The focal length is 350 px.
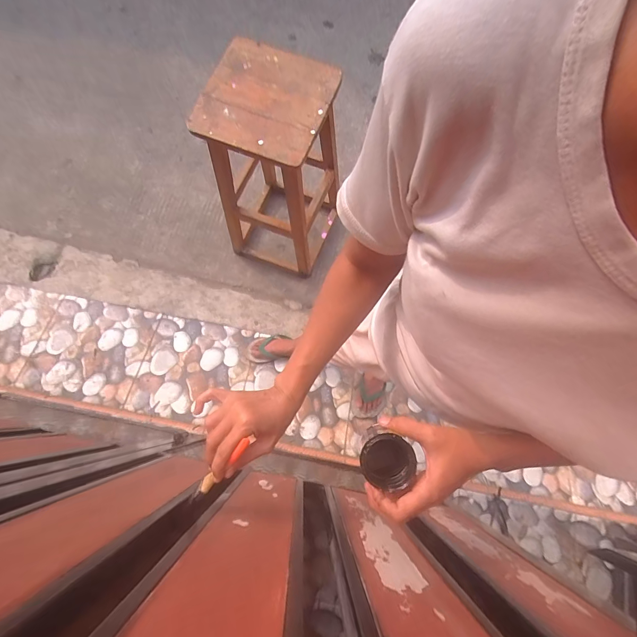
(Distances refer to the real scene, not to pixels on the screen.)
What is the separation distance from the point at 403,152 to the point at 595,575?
60.92 inches

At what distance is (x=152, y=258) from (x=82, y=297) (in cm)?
32.3

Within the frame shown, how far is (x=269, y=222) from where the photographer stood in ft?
3.854

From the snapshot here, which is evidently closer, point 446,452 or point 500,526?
point 446,452

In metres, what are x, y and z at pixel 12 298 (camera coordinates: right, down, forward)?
(-1.235, -0.081, 1.403)

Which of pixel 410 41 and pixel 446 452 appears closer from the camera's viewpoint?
pixel 410 41

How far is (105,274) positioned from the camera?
56.97 inches

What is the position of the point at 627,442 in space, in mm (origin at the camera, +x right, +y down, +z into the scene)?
(201, 81, 229)

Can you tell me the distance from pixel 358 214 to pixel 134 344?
1289 mm

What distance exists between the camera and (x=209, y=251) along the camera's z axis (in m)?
1.511

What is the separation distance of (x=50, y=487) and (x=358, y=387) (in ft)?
3.330

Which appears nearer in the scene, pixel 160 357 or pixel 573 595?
pixel 573 595

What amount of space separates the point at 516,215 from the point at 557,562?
56.05 inches

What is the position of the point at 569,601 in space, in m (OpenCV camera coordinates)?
(0.275, 0.310, 0.389)

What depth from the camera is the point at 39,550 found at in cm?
28.8

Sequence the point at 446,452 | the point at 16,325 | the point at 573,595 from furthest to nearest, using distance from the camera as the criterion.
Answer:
the point at 16,325
the point at 573,595
the point at 446,452

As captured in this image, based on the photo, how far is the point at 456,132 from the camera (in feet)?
0.586

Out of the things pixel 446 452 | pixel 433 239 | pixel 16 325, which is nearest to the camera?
pixel 433 239

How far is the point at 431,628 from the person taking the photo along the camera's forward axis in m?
0.287

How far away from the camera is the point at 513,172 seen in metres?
0.177

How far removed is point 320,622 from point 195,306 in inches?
44.98

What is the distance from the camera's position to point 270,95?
85.1 cm

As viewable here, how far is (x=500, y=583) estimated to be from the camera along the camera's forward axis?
1.371ft
